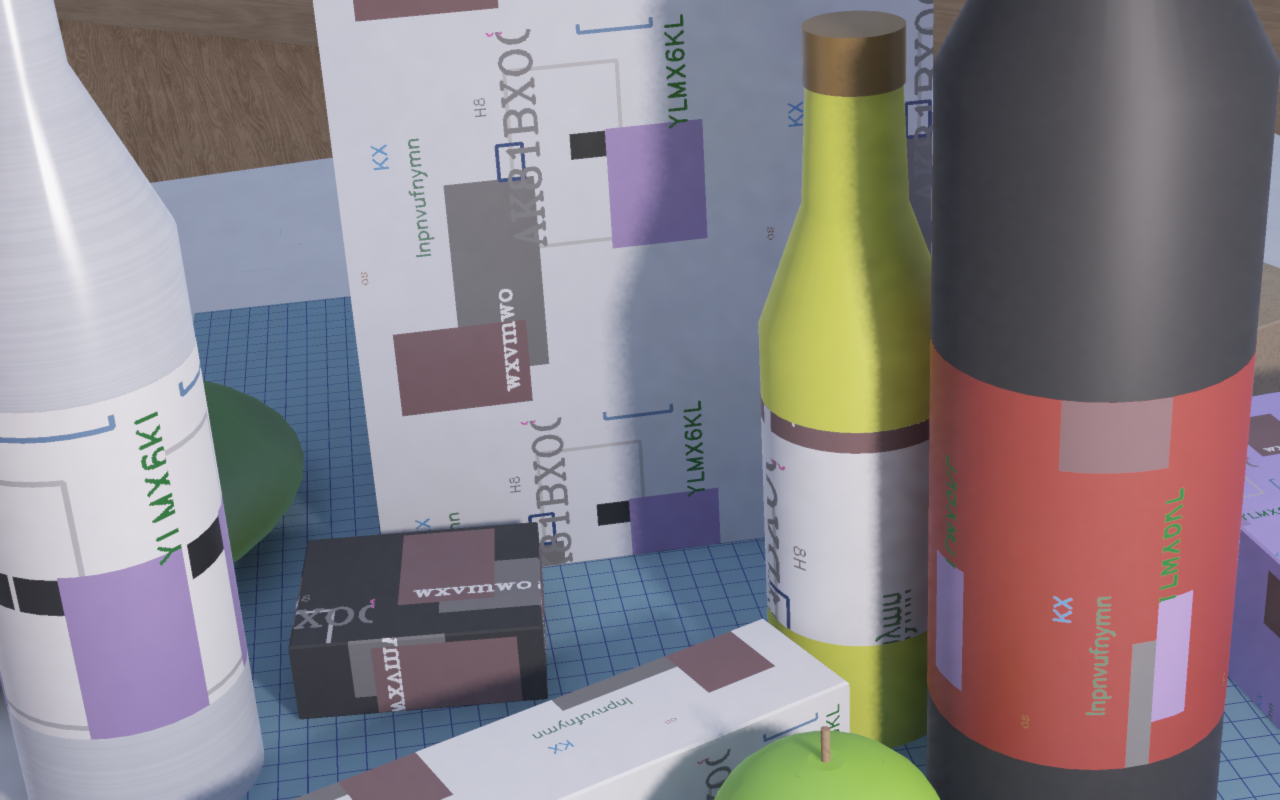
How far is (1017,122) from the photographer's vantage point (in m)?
0.485

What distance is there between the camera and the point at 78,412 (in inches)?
21.73

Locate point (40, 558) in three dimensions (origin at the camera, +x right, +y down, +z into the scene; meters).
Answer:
(-0.173, 0.046, 0.570)

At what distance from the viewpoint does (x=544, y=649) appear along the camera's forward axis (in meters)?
0.675

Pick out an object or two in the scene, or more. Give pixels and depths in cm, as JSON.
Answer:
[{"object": "bottle", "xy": [852, 386], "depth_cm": 58.1}]

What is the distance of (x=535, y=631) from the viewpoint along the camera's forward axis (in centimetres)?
66.1

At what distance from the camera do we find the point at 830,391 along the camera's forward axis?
1.916 feet

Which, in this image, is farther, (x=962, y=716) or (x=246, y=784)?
(x=246, y=784)

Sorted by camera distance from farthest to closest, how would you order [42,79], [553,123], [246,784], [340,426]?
[340,426], [553,123], [246,784], [42,79]

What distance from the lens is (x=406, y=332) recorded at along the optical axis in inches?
27.73

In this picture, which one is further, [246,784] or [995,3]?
[246,784]

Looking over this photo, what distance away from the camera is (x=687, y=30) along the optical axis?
675 mm

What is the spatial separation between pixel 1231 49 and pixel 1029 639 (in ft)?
0.552

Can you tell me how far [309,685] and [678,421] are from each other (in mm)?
170

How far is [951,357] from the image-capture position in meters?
0.532

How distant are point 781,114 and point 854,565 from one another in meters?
0.175

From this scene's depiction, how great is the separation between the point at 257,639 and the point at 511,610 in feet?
0.355

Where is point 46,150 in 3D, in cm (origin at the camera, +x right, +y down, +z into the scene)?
(-16.1, -6.8, 53.6)
